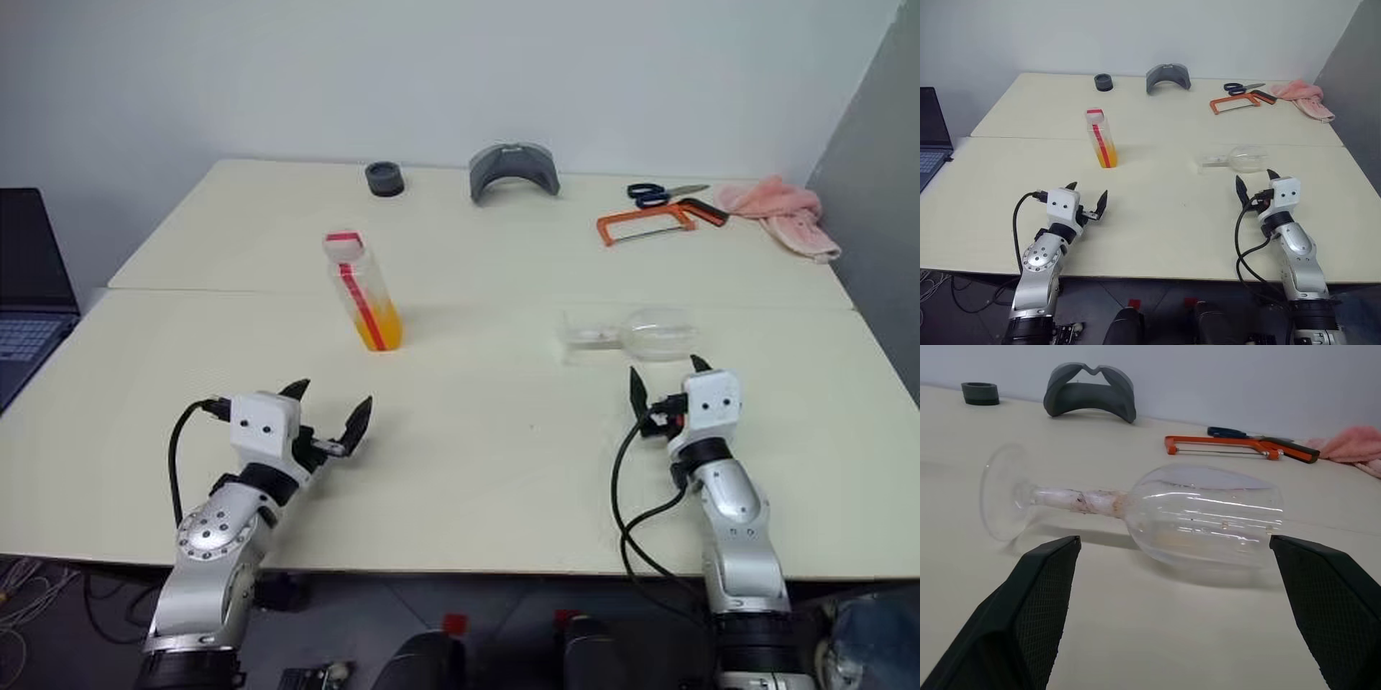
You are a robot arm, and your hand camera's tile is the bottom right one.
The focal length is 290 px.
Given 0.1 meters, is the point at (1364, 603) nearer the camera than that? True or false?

True.

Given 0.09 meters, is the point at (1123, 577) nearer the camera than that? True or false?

False.

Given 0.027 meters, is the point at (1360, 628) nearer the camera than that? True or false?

False.

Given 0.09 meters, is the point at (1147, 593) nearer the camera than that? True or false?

False.

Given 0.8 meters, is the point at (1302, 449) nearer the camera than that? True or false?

True.

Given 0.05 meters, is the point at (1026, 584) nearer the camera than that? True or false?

False.

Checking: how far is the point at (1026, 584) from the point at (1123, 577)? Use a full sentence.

The direct distance between the point at (1026, 584) and the point at (1123, 577) works out to 0.13 meters.

